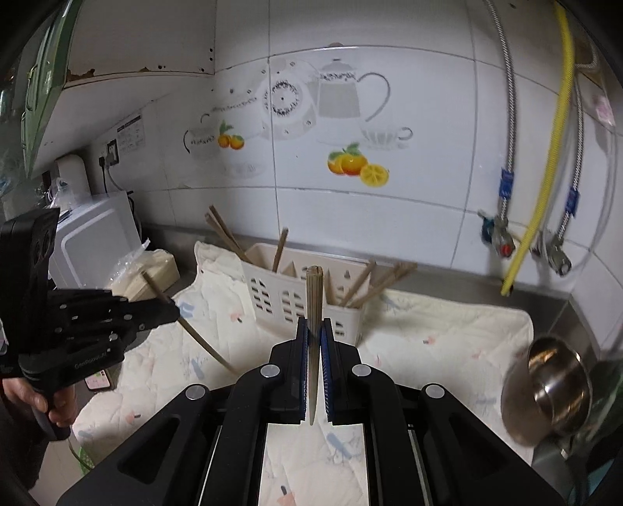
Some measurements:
Say whether the spot at pixel x=329, y=111 sits closer to the lens than the quilted mat at x=447, y=334 does. Answer yes or no.
yes
Please determine how far apart the spot at pixel x=322, y=434 and the quilted mat at x=447, y=334 are. Measure in millimeters. Just the number.
278
Between the spot at pixel x=455, y=369 and the spot at pixel x=322, y=434, which is further from where the shot was taken?
spot at pixel x=455, y=369
Which of the two, the spot at pixel x=124, y=178 or the spot at pixel x=482, y=406, is further from the camera?
spot at pixel x=124, y=178
Who is nearer to the camera, the spot at pixel x=265, y=254 or the spot at pixel x=337, y=124?
spot at pixel x=337, y=124
